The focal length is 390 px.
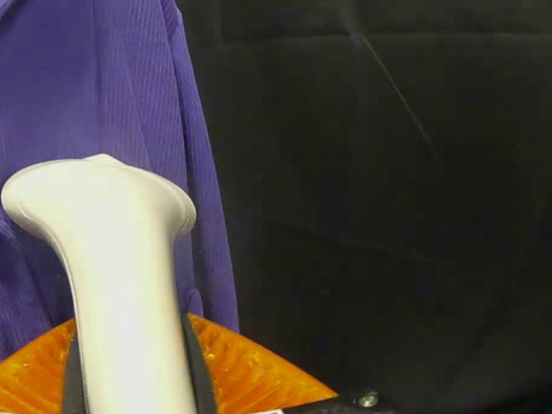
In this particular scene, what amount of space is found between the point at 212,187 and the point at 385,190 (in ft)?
1.250

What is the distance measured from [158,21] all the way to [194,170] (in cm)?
12.2

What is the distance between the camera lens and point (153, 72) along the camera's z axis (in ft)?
0.748

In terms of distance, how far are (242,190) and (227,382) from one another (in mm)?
707

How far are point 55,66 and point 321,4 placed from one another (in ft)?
1.755

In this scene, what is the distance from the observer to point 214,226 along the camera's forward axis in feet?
0.968

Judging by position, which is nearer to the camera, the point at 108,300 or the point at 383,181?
the point at 108,300

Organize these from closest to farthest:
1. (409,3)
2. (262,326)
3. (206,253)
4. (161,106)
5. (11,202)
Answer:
(11,202), (161,106), (206,253), (409,3), (262,326)

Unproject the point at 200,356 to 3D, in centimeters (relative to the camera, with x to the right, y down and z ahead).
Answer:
(-1.9, 5.3, 11.2)

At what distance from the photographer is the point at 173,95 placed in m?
0.244

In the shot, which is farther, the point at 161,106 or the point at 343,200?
the point at 343,200

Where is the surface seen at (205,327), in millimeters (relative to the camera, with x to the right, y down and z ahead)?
(-22, 50, 135)

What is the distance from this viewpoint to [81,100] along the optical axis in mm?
194

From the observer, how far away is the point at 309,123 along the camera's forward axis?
0.660 metres

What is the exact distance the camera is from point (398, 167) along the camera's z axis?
577 mm

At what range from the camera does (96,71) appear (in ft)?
0.656

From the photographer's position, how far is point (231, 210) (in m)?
0.828

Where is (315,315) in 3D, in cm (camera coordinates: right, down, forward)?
(8.7, 23.5, 72.9)

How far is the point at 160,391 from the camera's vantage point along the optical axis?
99mm

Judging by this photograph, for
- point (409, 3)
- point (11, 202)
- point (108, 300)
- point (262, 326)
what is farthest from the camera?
point (262, 326)

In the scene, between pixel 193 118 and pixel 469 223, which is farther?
pixel 469 223

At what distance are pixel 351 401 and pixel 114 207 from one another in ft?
0.372

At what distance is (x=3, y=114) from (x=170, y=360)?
171 millimetres
